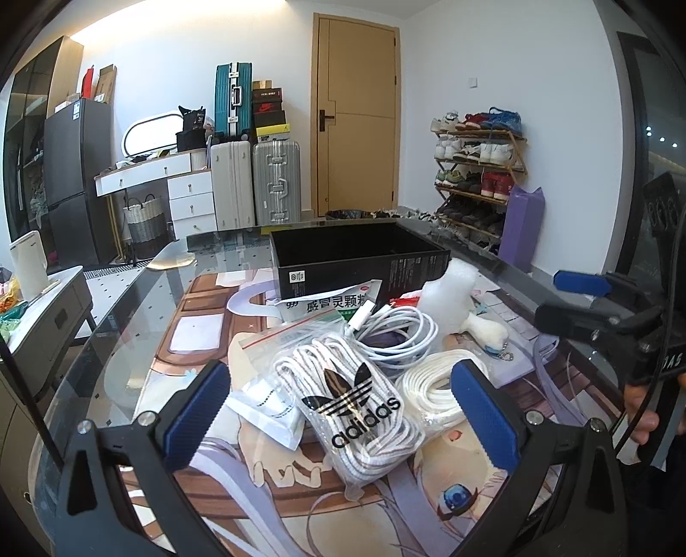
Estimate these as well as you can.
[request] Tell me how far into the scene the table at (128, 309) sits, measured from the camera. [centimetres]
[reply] 27.5 centimetres
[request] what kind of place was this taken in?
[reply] A room in a home
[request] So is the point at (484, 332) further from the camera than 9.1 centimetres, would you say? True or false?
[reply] true
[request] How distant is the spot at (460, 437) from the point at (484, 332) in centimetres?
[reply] 11.2 centimetres
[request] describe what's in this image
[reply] A gripper with blue pads reaches toward bundles of white cord, a clear adidas bag and an open black box on a table with an anime-style print, with suitcases, a door and a shoe rack behind.
